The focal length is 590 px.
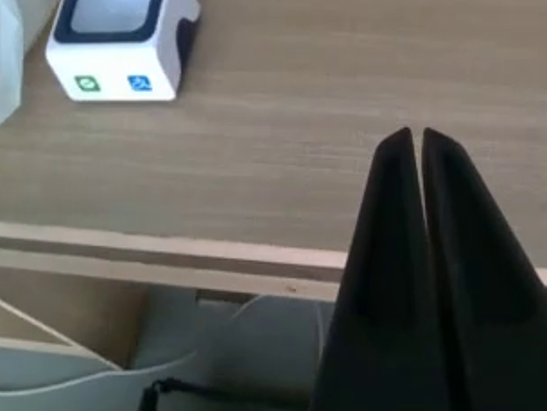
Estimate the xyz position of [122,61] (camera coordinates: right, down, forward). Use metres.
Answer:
(-0.118, -0.116, 0.488)

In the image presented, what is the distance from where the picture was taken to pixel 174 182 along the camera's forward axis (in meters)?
0.482

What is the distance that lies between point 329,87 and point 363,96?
0.031 metres

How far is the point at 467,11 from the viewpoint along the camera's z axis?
0.515 m

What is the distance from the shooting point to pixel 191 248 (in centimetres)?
46.4

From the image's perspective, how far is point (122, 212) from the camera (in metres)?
0.477

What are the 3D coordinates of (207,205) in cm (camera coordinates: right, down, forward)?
(-4.9, 0.0, 46.6)

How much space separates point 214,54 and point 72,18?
0.118 m

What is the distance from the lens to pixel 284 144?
0.480m

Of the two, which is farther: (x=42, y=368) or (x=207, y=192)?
(x=42, y=368)

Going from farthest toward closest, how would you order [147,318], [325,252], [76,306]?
[147,318] → [76,306] → [325,252]

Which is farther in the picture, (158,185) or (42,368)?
(42,368)

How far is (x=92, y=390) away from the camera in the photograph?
1190 millimetres

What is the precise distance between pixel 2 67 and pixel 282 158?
257 mm

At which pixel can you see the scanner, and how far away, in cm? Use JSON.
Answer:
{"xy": [117, 29], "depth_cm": 49.3}

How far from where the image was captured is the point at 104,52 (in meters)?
0.486

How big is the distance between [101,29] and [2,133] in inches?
5.11

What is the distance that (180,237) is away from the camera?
0.458m
